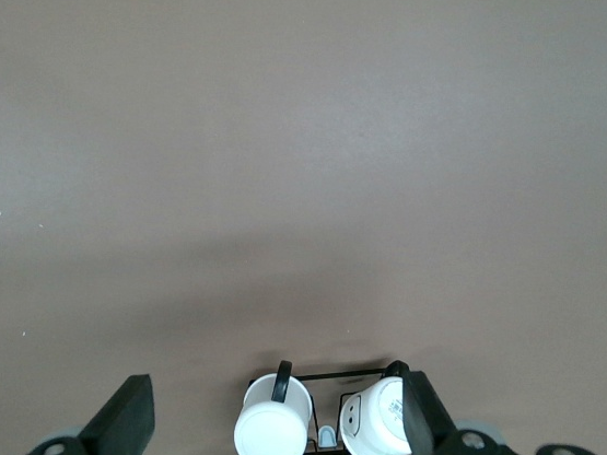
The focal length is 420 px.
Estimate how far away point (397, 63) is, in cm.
58.3
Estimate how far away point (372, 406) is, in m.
0.500
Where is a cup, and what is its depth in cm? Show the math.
Pixel: (271, 432)
Edge pixels: (243, 407), (307, 427)
Span in the image = √((307 − 243)² + (427 − 407)²) = 67 px
Real span ≈ 8.0 cm
Distance = focal length × real span / span in the image = 420 × 8.0 / 67 = 50.1 cm
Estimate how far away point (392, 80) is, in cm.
58.6
